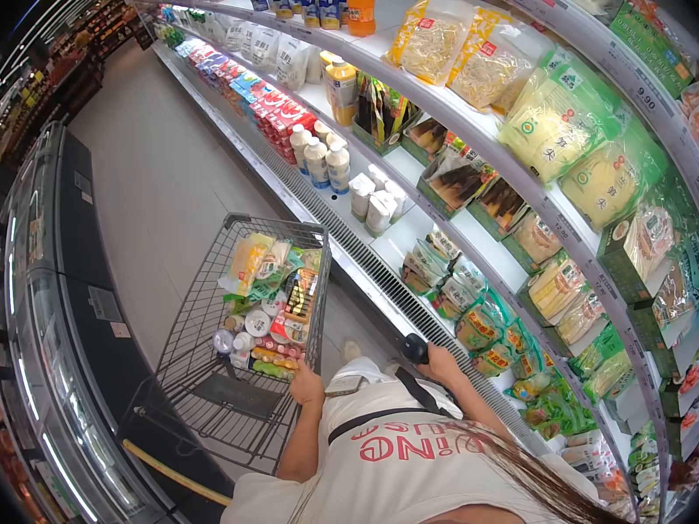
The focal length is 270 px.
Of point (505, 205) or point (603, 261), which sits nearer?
point (603, 261)

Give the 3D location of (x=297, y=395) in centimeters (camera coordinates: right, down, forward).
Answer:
(-12.2, 31.3, 56.8)

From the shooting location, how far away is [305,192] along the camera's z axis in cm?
115.4

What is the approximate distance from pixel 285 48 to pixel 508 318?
1.265 m

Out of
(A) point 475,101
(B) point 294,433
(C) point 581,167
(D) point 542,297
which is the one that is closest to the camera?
(C) point 581,167

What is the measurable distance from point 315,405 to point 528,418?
3.058 feet

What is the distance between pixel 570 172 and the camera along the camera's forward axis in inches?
12.30

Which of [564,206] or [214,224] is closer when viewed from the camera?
[564,206]

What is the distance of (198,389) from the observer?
0.704m

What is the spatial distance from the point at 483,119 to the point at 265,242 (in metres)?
0.776

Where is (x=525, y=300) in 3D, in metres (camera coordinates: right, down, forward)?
(0.467, 0.101, 0.598)

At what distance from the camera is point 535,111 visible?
0.297 metres

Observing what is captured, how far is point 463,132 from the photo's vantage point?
1.370ft

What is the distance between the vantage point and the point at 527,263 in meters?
0.618

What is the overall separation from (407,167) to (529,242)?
0.407m

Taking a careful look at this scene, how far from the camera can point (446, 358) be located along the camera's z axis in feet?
1.763

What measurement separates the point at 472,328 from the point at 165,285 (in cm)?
182.5

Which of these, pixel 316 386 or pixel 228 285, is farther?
pixel 228 285

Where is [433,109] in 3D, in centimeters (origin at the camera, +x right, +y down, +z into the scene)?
(15.7, -28.7, 43.1)

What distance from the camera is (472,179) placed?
54.3 cm

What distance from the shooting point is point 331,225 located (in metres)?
1.135

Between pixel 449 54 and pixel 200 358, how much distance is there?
113.7 centimetres

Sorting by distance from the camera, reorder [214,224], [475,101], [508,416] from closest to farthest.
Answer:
[475,101] → [508,416] → [214,224]
